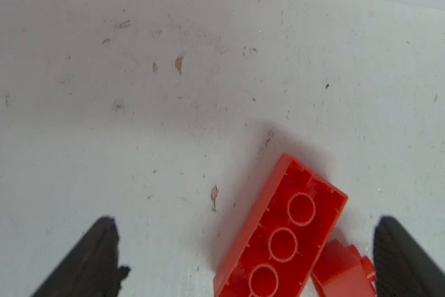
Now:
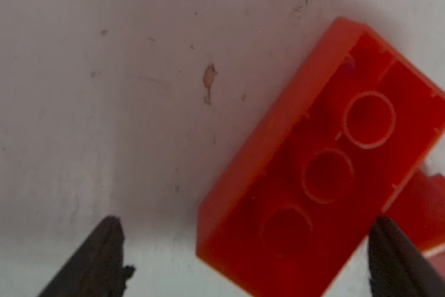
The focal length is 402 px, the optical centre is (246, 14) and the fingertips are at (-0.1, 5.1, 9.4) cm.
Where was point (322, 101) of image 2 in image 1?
[274, 201]
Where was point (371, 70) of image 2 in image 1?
[299, 181]
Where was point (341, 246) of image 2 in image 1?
[295, 287]
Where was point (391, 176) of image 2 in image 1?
[317, 241]
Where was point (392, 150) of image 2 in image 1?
[315, 226]
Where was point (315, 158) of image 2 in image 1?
[274, 234]
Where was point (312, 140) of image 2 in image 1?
[272, 223]
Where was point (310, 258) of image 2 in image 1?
out of view
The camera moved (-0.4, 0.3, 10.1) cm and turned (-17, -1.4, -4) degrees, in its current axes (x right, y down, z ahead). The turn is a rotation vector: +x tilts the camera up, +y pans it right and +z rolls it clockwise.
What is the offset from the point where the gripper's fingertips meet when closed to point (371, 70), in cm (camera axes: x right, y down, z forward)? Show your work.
Match in image 1: (299, 181)
Lens distortion: small
Corrected for the turn = (299, 181) rotated by (17, 1.4, 4) degrees = (298, 57)
Disparity in x = 298 - 371 = -73 px
Pixels from centre = 298 - 246 = 52 px
Depth = (focal length * move right - pixels from centre * move ahead) / disparity = (402 * (-0.4) - 52 * 10.1) / (-73) = (-160.8 - 525.2) / (-73) = -686 / (-73) = 9.4 cm
Right of the camera = (x - centre x) * depth / focal length = (371 - 246) * 9.4 / 402 = 2.9 cm
Down from the camera = (y - centre y) * depth / focal length = (70 - 14) * 9.4 / 402 = 1.3 cm
From the fingertips = (right, down, depth) - fingertips = (2.9, 1.3, 9.4) - (-0.1, 5.1, 9.4) = (3.0, -3.8, 0.0) cm
Between the fingers? no
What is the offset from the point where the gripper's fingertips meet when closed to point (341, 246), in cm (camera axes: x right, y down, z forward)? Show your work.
Match in image 1: (295, 287)
Lens distortion: small, but non-square pixels can throw off triangulation
Depth by eye ~ 9.9 cm
Right of the camera ~ 2.4 cm
Down from the camera ~ 5.4 cm
From the fingertips = (right, down, depth) - fingertips = (2.4, 5.4, 9.9) - (-0.1, 5.1, 9.4) = (2.5, 0.3, 0.5) cm
Between the fingers? maybe
